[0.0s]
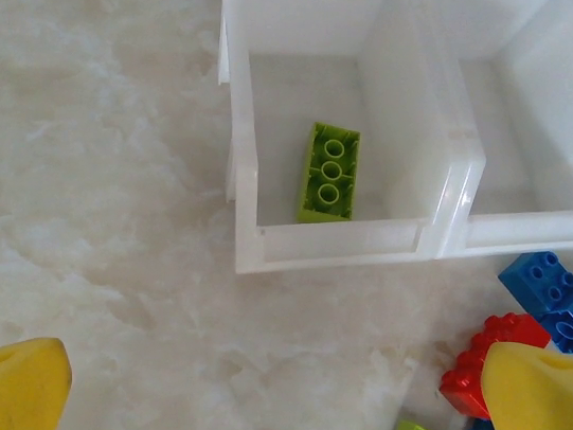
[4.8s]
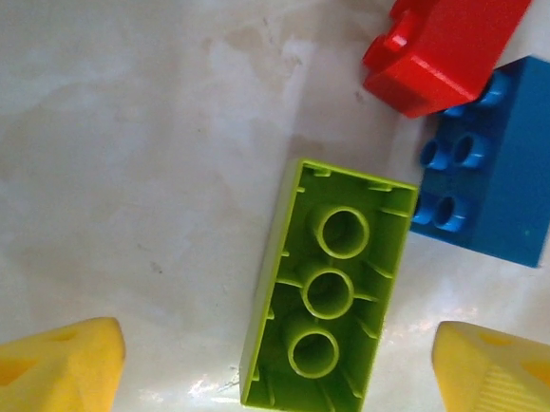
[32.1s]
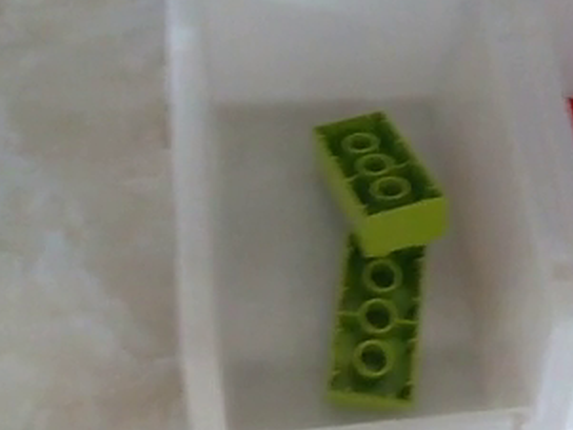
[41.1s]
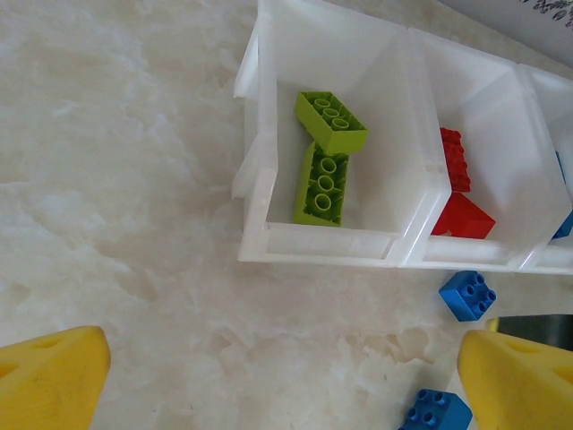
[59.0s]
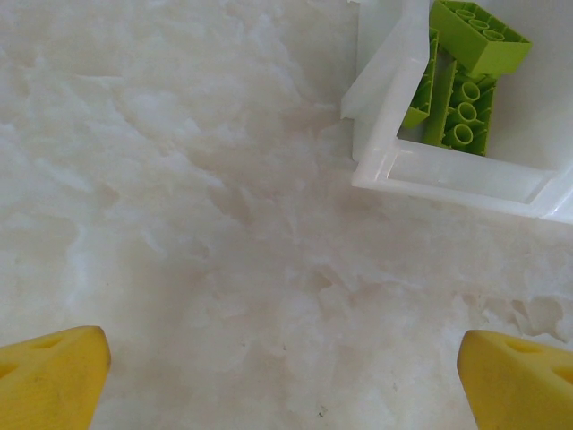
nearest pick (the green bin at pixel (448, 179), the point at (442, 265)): The green bin at pixel (448, 179).
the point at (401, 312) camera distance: 20.2 cm.
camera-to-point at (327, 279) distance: 19.7 cm.
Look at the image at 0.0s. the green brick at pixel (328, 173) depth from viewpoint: 27.3 cm.
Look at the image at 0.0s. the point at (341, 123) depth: 30.5 cm.
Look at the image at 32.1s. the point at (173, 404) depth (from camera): 28.2 cm.
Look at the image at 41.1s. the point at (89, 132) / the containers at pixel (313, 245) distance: 17.2 cm.
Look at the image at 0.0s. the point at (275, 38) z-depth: 29.4 cm.
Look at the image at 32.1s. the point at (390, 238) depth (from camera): 27.1 cm.
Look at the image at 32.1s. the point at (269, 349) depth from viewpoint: 29.0 cm.
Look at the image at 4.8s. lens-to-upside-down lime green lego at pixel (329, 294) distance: 10.1 cm.
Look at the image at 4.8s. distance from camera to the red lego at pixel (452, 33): 8.4 cm.
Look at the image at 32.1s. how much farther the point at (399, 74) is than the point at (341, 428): 8.2 cm.
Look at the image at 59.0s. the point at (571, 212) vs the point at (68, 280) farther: The point at (571, 212).
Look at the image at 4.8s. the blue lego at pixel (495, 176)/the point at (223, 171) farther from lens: The point at (223, 171).
